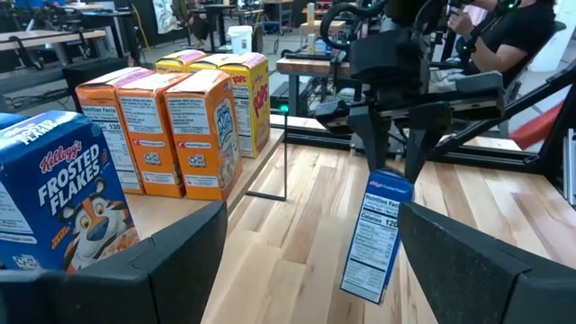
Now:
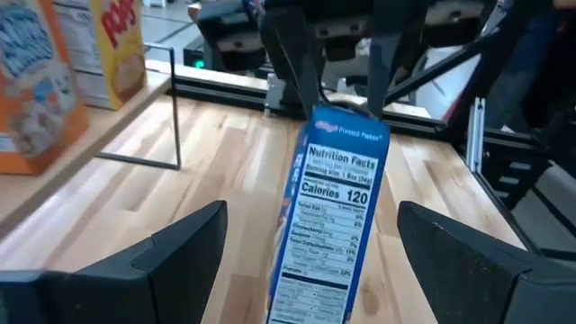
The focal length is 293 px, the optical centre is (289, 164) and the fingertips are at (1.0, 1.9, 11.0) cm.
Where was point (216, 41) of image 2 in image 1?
[326, 123]
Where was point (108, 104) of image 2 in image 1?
[251, 155]
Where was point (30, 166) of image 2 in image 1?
[222, 195]
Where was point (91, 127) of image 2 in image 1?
[243, 171]
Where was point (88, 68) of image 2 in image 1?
[243, 133]
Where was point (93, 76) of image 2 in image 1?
[245, 137]
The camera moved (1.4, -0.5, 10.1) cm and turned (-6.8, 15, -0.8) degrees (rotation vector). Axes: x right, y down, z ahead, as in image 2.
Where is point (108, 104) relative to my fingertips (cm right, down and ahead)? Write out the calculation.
Match in image 1: (251, 155)
Lens distortion: small
With the camera's turn undone = (251, 155) rotated by (6.8, -15, 0.8) degrees = (168, 117)
Shift in x = 168 - 108 = 60 px
Pixels from centre = 168 - 289 = -121 px
Depth = (focal length * move right - pixels from centre * move ahead) / shift = (293 * 1.4 - (-121) * 10.1) / 60 = (410.2 - (-1222.1)) / 60 = 1632.3 / 60 = 27.2 cm
Right of the camera ~ -17.1 cm
Down from the camera ~ -5.6 cm
Offset = (right, down, depth) - fingertips = (-17.1, -5.6, 27.2) - (1.0, 1.9, 11.0) = (-18.1, -7.5, 16.2) cm
Would closing now pinch that exact spot? no
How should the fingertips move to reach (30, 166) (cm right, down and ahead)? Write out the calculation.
Match in image 1: (222, 195)
Lens distortion: small
With the camera's turn undone = (222, 195) rotated by (6.8, -15, 0.8) degrees = (134, 160)
Shift in x = 134 - 30 = 104 px
Pixels from centre = 134 - 289 = -155 px
Depth = (focal length * move right - pixels from centre * move ahead) / shift = (293 * 1.4 - (-155) * 10.1) / 104 = (410.2 - (-1565.5)) / 104 = 1975.7 / 104 = 19.0 cm
Right of the camera ~ -17.1 cm
Down from the camera ~ 0.2 cm
Offset = (right, down, depth) - fingertips = (-17.1, 0.2, 19.0) - (1.0, 1.9, 11.0) = (-18.1, -1.7, 8.0) cm
Would closing now pinch that exact spot? no
